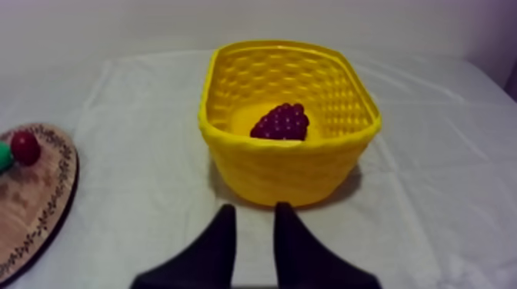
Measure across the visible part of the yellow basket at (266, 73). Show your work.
Real size ≈ 16.7 cm
Edge pixels: (199, 123), (380, 123)
Apparent size = 380 - 199 = 181 px
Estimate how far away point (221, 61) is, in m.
0.376
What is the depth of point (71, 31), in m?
0.533
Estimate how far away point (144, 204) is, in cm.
32.1
